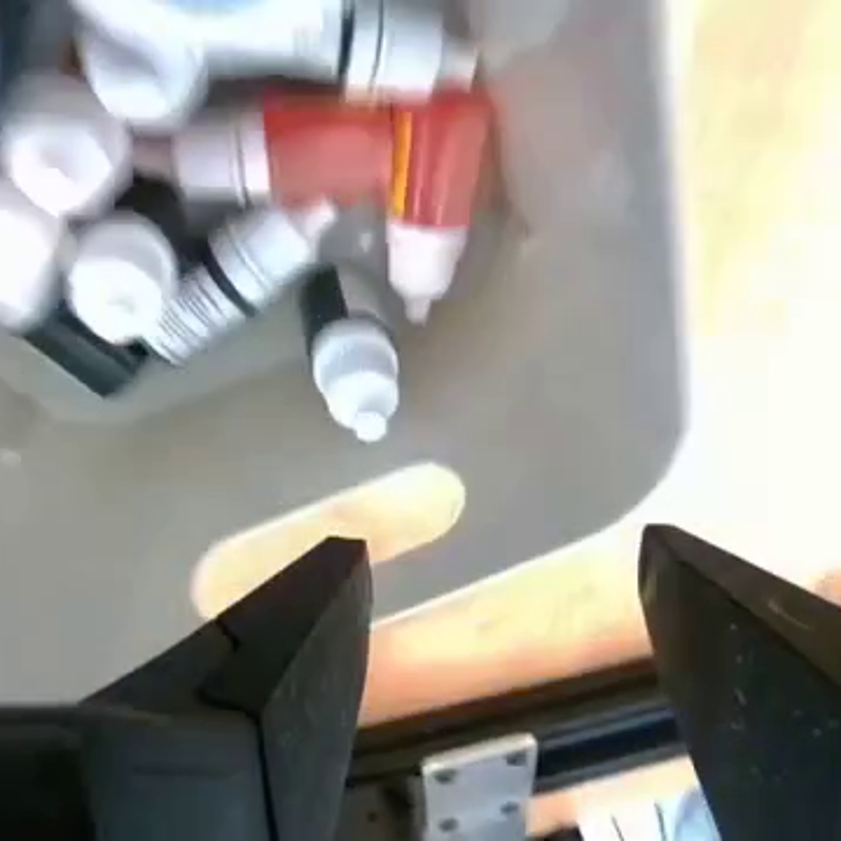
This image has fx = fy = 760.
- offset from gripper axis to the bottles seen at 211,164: left by 5.3 centimetres; up by 5.1 centimetres
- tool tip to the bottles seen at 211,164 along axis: 5.5 centimetres
